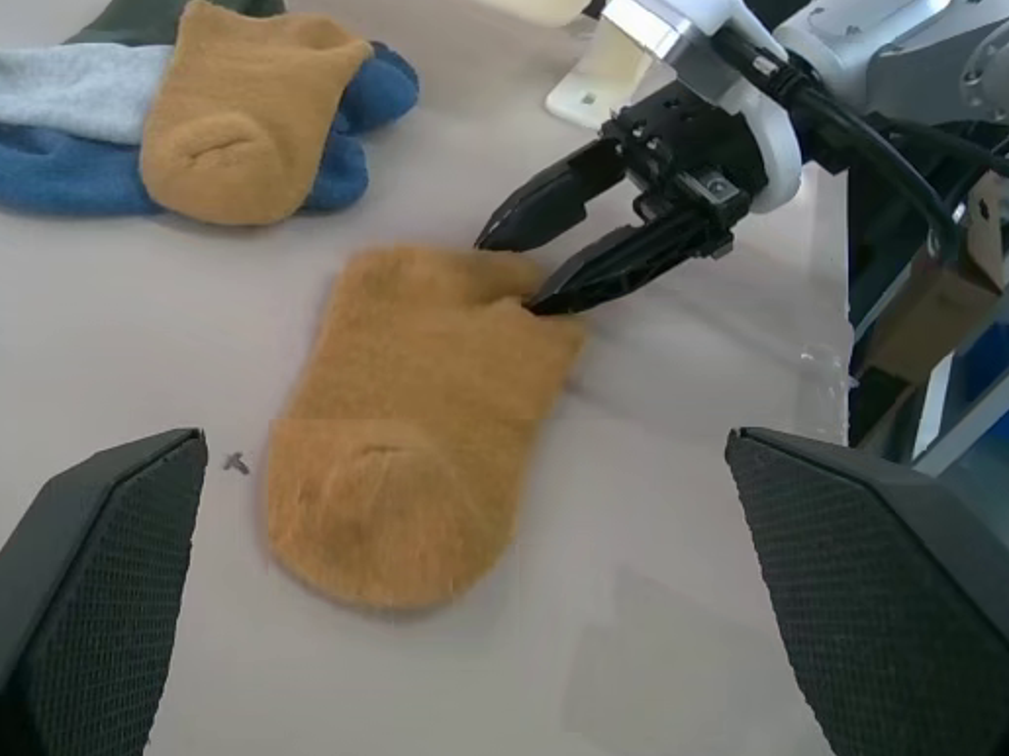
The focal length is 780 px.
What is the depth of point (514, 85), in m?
0.485
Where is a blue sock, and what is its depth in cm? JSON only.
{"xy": [38, 171], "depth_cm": 28.6}
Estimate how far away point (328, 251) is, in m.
0.307
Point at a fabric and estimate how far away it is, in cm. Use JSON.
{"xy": [144, 14], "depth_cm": 39.6}
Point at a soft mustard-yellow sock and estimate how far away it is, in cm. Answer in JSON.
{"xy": [430, 382], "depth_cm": 24.5}
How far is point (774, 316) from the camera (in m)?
0.350
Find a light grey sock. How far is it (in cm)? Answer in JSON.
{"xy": [91, 93], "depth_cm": 32.4}
